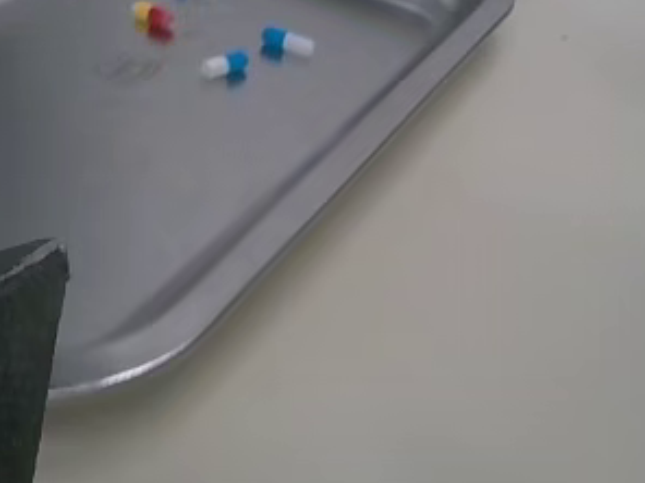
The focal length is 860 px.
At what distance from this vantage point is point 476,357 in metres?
0.24

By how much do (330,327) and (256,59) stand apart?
0.481 feet

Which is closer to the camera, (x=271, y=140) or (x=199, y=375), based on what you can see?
(x=199, y=375)

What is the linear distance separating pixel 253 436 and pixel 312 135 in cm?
13.0

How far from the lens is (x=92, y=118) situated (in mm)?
301

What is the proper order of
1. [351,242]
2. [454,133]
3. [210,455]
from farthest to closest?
[454,133] → [351,242] → [210,455]

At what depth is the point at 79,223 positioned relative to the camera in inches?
10.13

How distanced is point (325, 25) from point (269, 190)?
0.13 meters

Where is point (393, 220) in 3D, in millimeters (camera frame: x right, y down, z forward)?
(23, -7, 277)

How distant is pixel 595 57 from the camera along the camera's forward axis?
0.38 metres

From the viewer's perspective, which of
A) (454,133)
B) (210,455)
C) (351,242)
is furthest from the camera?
(454,133)

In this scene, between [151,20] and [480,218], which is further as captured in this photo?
[151,20]

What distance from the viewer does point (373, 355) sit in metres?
0.23

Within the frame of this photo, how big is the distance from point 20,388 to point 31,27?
0.29 meters

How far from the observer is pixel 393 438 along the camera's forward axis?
0.21 m

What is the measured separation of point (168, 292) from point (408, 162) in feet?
0.35

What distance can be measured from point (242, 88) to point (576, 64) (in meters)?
0.15

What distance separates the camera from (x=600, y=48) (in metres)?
0.39

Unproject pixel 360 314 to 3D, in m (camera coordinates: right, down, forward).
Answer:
(0.011, 0.020, 0.244)

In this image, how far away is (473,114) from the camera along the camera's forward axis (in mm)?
332

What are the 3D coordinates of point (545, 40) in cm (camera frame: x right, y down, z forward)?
(10.1, -9.2, 38.7)

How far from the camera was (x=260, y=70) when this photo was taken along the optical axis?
338 mm

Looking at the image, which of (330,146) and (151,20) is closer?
(330,146)
